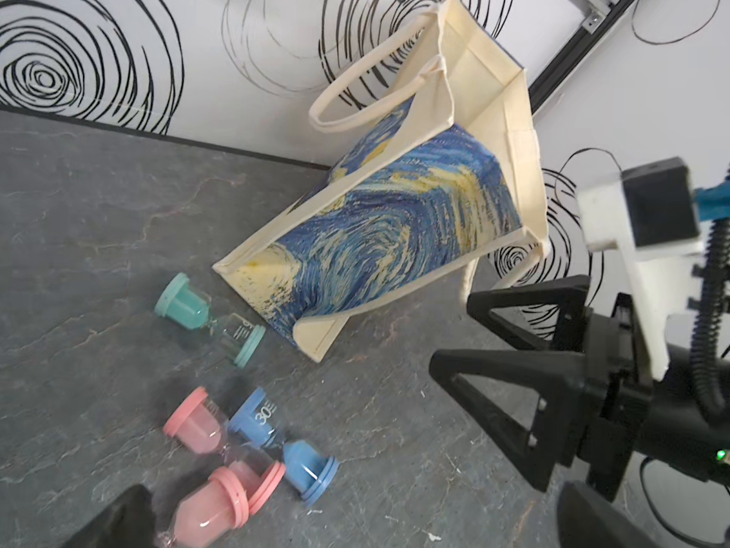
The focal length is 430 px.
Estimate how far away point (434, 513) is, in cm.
45.4
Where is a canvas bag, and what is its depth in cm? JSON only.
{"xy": [433, 195], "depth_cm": 39.9}
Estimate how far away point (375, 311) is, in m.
0.595
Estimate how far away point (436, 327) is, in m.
0.645
